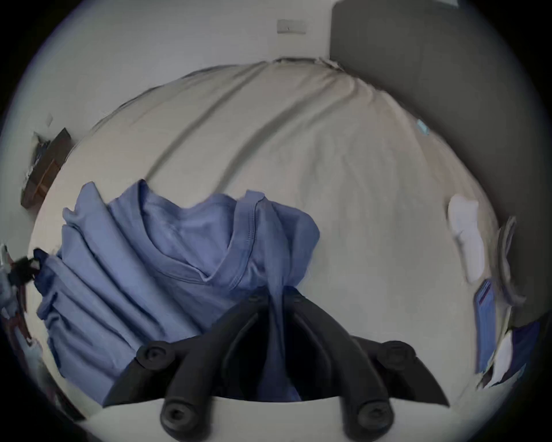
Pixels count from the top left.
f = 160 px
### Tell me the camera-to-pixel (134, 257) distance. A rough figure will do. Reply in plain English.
That's 125 mm.

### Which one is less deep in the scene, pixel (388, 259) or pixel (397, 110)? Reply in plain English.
Pixel (388, 259) is nearer.

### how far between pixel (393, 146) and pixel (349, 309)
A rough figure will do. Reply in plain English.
I get 273 mm.

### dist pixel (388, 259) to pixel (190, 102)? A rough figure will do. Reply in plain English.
561 mm or so.

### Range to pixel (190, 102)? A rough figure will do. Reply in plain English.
Maybe 343 mm.

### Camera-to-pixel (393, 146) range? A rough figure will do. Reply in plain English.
Looks like 222 mm.

